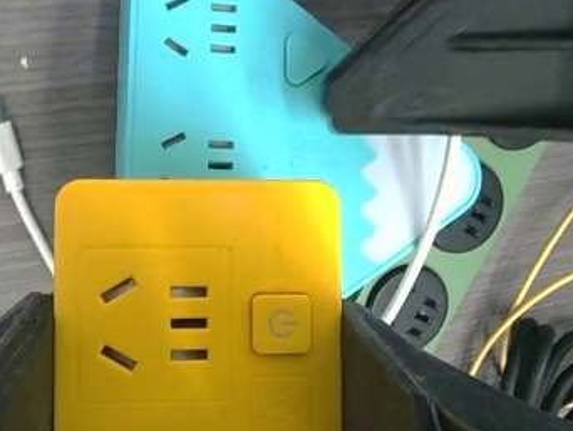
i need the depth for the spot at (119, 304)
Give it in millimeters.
About 127 mm.

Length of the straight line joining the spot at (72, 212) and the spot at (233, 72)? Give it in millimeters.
About 84 mm.

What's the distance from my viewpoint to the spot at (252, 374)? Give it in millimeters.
About 131 mm.

